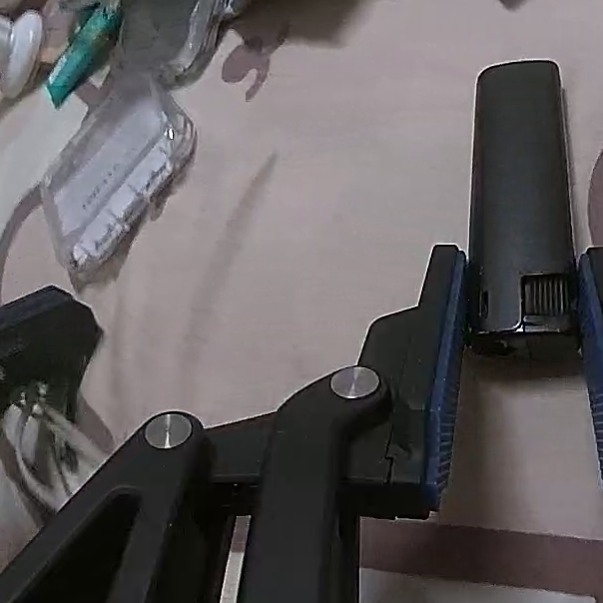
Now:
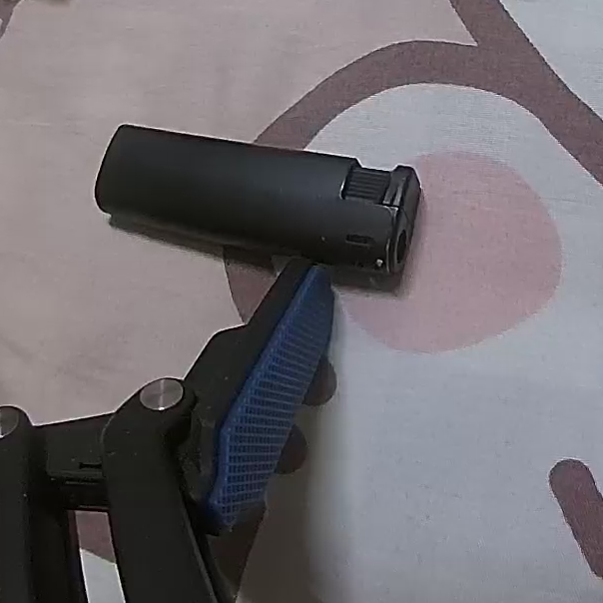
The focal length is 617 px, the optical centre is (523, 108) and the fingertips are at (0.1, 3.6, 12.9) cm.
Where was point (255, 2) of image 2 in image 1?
[569, 23]
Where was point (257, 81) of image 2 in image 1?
[597, 86]
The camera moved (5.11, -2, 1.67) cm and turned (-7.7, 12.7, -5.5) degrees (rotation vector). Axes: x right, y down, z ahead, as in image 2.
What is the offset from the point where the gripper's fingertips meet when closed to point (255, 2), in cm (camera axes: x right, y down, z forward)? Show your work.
Same point in image 1: (569, 23)
Lens distortion: too large to triangulate
Estimated depth ≈ 15.5 cm
Right of the camera ≈ -7.3 cm
Down from the camera ≈ -2.9 cm
From the fingertips = (right, down, depth) - fingertips = (-7.3, -2.9, 15.5) - (0.1, 3.6, 12.9) = (-7.4, -6.5, 2.6) cm
Is that point where the fingertips would close? no
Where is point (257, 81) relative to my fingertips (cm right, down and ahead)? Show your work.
Same point in image 1: (597, 86)
Lens distortion: too large to triangulate
Estimated depth ≈ 14.2 cm
Right of the camera ≈ -6.6 cm
Down from the camera ≈ -0.7 cm
From the fingertips = (right, down, depth) - fingertips = (-6.6, -0.7, 14.2) - (0.1, 3.6, 12.9) = (-6.7, -4.3, 1.3) cm
Is that point where the fingertips would close? no
